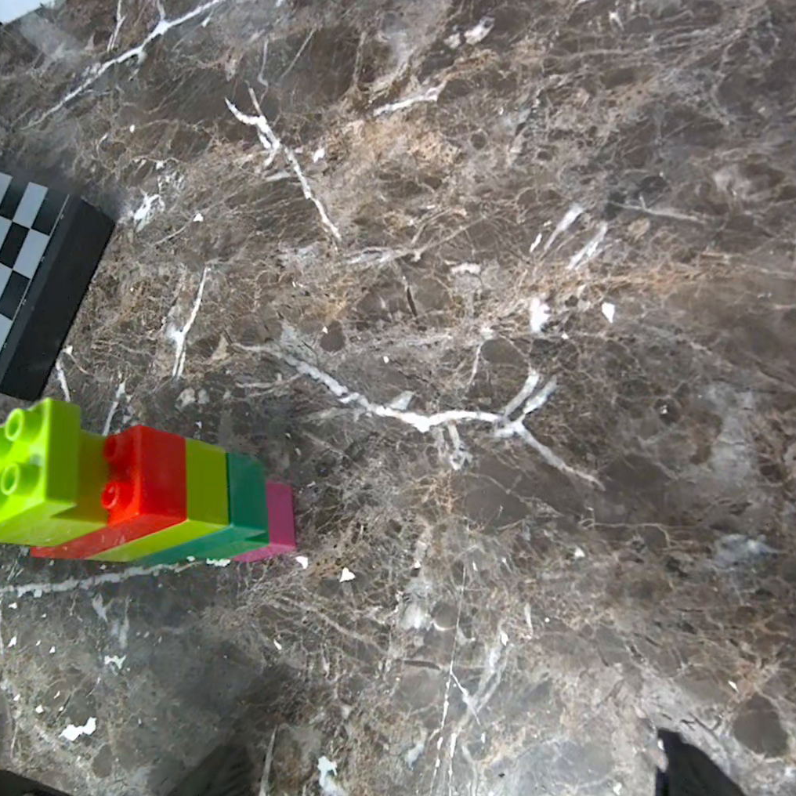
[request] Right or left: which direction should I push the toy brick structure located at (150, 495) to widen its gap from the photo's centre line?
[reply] left
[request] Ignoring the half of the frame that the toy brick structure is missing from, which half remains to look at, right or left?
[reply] left
